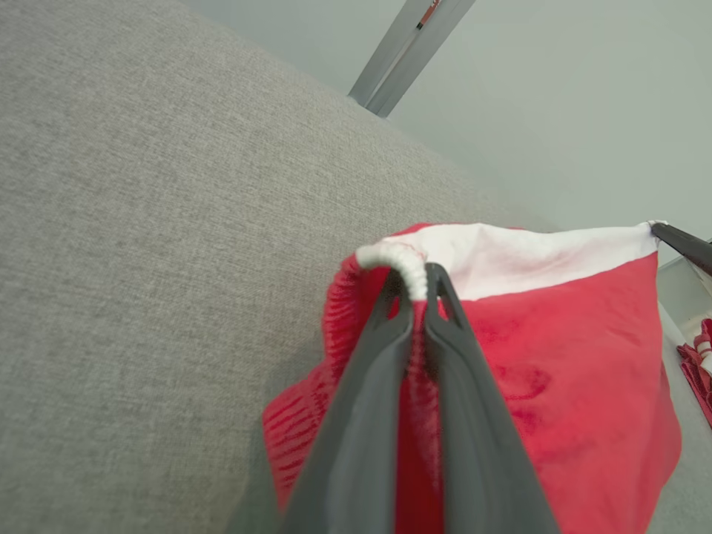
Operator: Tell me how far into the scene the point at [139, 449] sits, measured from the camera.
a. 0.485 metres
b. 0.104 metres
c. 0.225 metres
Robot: b
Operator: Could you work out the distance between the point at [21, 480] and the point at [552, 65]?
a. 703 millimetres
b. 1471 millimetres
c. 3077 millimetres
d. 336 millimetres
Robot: a
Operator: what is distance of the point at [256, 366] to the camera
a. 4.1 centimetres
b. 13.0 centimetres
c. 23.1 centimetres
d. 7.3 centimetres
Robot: b
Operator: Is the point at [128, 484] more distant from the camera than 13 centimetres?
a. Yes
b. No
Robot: b
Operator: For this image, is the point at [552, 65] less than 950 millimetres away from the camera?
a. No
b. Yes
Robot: b
